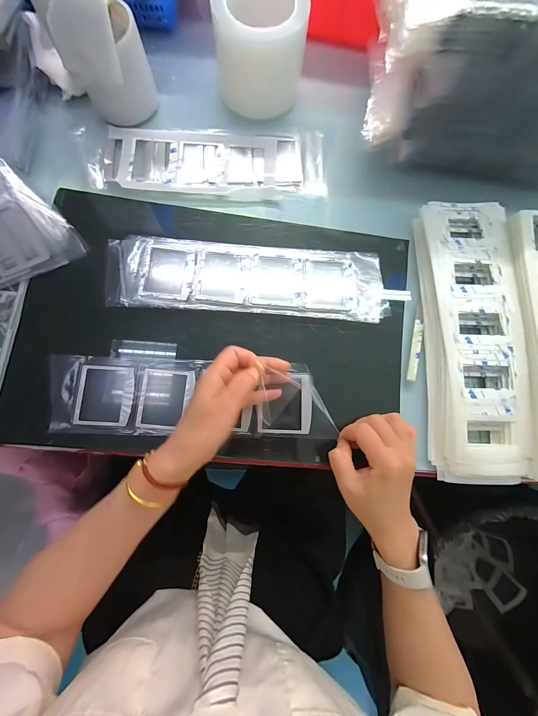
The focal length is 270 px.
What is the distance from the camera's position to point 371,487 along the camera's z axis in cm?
25.6

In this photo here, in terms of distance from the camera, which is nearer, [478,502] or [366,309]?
[366,309]

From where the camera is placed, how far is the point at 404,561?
0.260 m

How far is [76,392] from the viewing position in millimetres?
304

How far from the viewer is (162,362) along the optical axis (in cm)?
32.1

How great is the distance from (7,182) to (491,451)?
0.629 metres

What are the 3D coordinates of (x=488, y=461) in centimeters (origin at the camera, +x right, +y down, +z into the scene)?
(23.9, 11.2, 29.3)

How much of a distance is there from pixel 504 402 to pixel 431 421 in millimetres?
79

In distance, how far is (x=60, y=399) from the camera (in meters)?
0.301

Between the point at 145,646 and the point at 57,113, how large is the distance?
627 mm

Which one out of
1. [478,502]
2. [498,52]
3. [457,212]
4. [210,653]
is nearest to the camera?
[210,653]

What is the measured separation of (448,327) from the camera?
0.309 metres

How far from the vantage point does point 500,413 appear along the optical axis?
0.980 ft

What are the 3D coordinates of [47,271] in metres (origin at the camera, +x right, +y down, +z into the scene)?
(-0.273, -0.106, 0.331)

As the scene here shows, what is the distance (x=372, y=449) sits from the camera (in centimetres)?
26.0

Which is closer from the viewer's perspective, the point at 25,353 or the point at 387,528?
the point at 387,528

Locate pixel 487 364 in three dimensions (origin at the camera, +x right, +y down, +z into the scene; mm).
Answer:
(247, 7, 305)

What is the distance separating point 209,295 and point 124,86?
0.881ft

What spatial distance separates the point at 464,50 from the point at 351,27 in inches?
8.29

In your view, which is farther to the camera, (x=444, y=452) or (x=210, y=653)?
(x=444, y=452)

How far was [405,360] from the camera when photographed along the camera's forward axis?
330 millimetres

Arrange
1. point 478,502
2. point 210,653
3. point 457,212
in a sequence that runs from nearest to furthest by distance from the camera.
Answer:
point 210,653 → point 457,212 → point 478,502

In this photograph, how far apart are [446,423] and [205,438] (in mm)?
263
